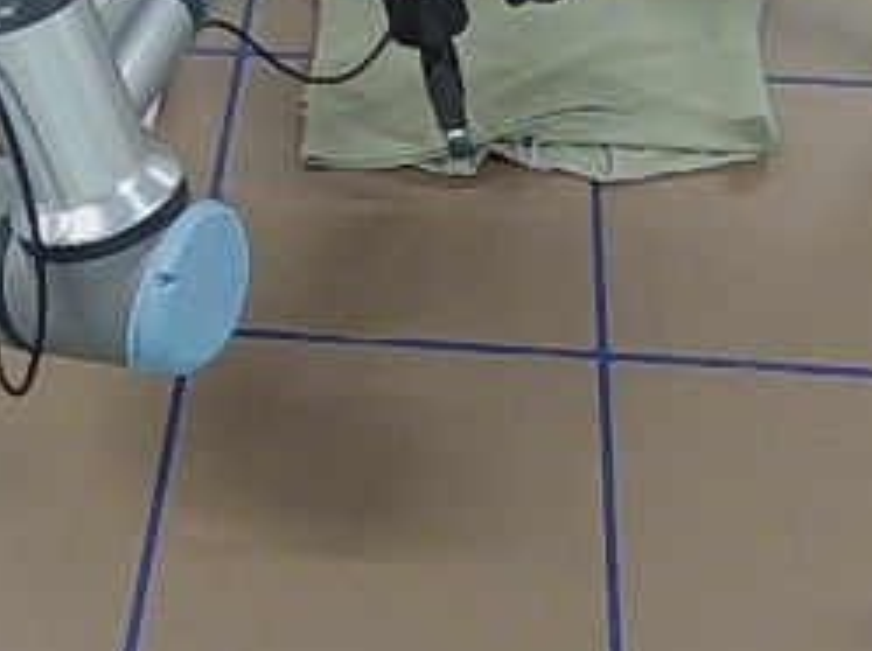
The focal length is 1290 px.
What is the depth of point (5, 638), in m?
1.068
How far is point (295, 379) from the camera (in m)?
1.219
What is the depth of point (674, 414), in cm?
120.1
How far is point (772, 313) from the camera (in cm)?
126.8
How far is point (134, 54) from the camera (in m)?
1.016
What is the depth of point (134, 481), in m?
1.155
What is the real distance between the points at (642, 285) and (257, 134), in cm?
44.3
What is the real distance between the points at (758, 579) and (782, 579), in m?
0.022
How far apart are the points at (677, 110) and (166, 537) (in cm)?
73.4
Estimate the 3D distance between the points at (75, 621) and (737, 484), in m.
0.591
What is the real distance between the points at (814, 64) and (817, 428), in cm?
50.4
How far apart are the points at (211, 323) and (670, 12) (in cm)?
89.2
